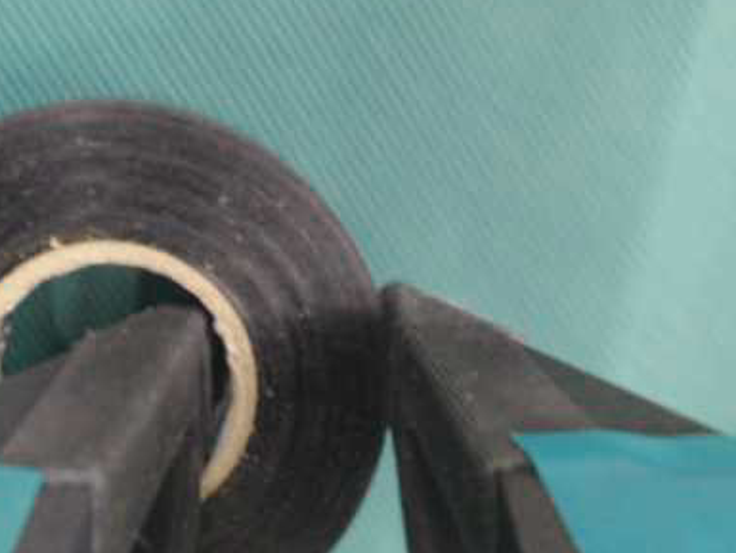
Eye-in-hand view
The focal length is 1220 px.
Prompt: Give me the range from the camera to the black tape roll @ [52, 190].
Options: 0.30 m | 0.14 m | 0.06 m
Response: 0.14 m

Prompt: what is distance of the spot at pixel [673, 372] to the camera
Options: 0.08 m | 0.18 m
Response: 0.18 m

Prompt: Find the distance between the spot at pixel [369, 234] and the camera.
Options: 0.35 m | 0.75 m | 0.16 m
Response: 0.16 m

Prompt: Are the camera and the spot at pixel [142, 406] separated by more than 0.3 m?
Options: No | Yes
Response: No

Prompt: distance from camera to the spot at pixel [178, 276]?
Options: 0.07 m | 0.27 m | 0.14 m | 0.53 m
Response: 0.14 m

